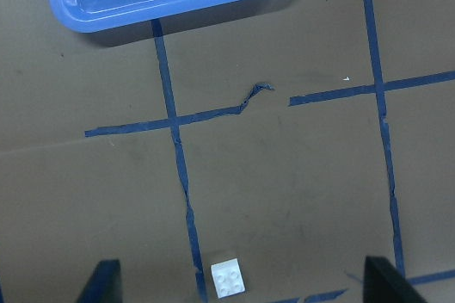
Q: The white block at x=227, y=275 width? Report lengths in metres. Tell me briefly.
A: To grasp the white block at x=227, y=275, the gripper must open about 0.031 metres.
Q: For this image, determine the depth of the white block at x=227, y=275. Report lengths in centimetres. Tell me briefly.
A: From the lens, the white block at x=227, y=275 is about 45.2 centimetres away.
